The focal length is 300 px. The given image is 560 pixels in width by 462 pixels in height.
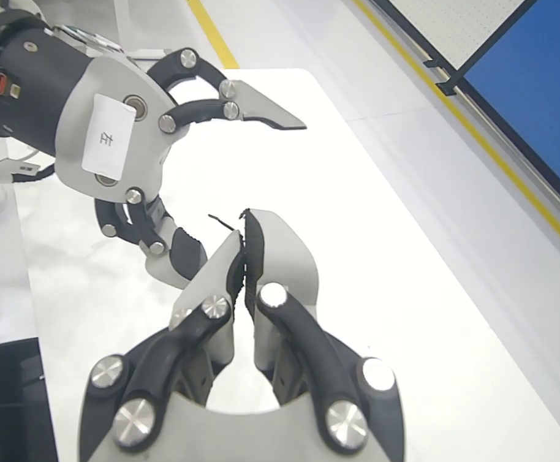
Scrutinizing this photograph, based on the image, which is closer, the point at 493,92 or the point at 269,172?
the point at 269,172

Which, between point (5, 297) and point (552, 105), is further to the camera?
point (552, 105)

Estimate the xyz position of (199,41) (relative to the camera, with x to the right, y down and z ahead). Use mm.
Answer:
(-459, -1083, 1524)

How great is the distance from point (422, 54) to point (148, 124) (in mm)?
2703

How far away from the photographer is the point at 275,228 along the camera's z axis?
0.372 ft

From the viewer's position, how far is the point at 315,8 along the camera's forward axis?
206.0cm

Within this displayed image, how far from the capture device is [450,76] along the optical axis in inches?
84.33

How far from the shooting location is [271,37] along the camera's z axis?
1753mm

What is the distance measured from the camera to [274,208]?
0.43 m

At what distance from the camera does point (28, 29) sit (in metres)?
0.11

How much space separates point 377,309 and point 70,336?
0.39m

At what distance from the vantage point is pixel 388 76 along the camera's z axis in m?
1.96

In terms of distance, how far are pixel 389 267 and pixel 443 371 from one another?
0.16 metres

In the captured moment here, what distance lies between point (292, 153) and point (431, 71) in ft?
7.24

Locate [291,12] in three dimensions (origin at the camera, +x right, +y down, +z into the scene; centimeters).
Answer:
(7.7, -152.4, 194.4)

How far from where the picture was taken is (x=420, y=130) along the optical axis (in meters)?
1.80

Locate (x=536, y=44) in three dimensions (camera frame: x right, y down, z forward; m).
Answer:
(1.444, -1.065, 1.749)

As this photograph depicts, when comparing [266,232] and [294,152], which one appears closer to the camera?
[266,232]

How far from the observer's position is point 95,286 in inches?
11.48

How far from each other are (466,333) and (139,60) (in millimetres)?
1640

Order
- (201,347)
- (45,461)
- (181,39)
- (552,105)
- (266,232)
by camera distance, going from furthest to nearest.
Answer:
(552,105), (181,39), (45,461), (266,232), (201,347)

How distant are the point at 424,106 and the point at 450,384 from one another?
1.97 m

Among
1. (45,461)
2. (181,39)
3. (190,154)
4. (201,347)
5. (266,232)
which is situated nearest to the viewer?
(201,347)
